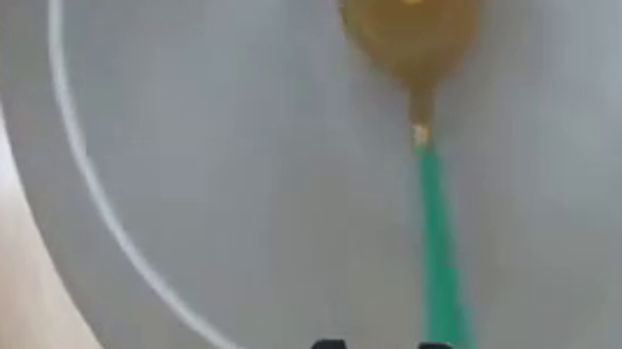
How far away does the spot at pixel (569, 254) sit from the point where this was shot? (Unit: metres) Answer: Approximately 0.207 metres
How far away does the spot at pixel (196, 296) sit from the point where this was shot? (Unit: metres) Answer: Approximately 0.236 metres
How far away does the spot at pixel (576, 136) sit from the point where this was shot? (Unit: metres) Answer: Approximately 0.203 metres
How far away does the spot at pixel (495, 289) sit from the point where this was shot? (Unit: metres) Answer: Approximately 0.216 metres
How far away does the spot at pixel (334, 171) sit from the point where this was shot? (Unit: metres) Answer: Approximately 0.239 metres
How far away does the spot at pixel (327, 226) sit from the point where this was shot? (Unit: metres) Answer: Approximately 0.239 metres
